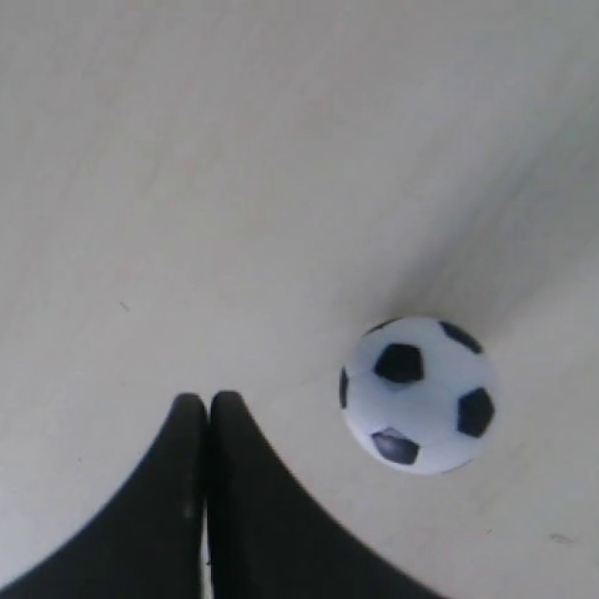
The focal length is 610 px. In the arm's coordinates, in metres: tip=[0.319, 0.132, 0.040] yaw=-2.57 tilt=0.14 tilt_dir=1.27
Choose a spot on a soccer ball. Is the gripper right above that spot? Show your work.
Soccer ball: pixel (418, 394)
Going straight down, the gripper lands at: (228, 319)
Gap right in the image ≈ 0.042 m
Gap up in the image ≈ 0.004 m
Image right, in the arm's axes = (cos(yaw), sin(yaw)) = (cos(-2.57), sin(-2.57)) = (-0.841, -0.541)
Image up, in the arm's axes = (-sin(yaw), cos(yaw)) = (0.541, -0.841)
Move = gap right · image right + gap up · image up = 0.042 · (-0.841, -0.541) + 0.004 · (0.541, -0.841) = (-0.033, -0.026) m
New position = tip + move = (0.319, 0.132) + (-0.033, -0.026) = (0.286, 0.106) m
Length of the move = √((-0.033)² + (-0.026)²) = 0.042 m
Lined up (within 0.02 m)? 0.042 ≥ 0.02, so no
